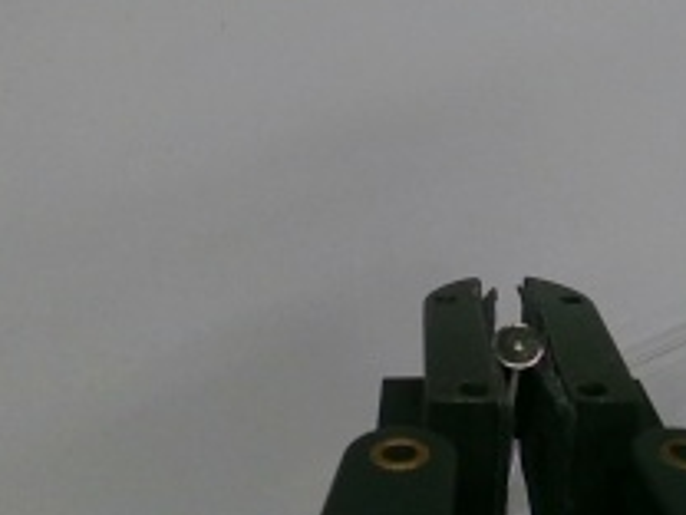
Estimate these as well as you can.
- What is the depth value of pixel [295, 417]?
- 6.0 inches
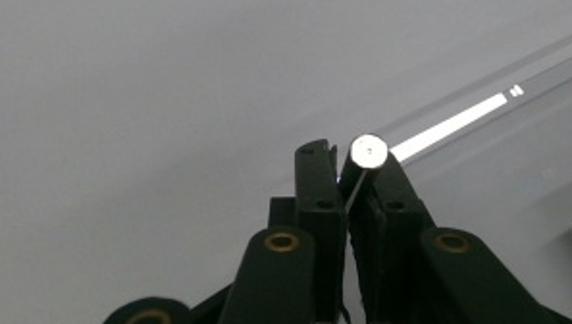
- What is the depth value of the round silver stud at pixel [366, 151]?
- 3.4 inches
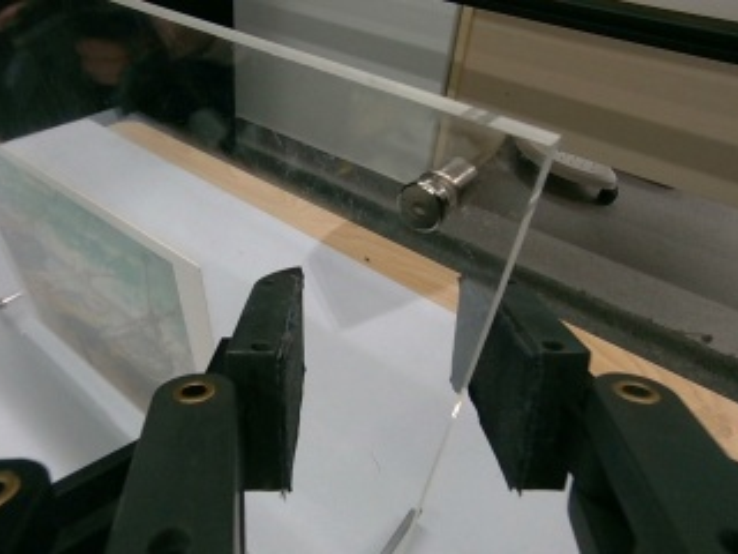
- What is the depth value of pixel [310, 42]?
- 59.2 inches
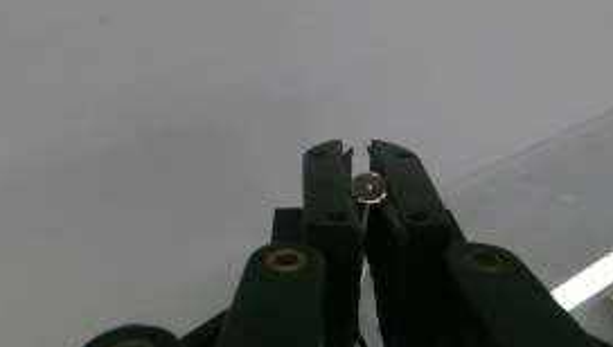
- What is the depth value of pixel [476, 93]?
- 6.5 inches
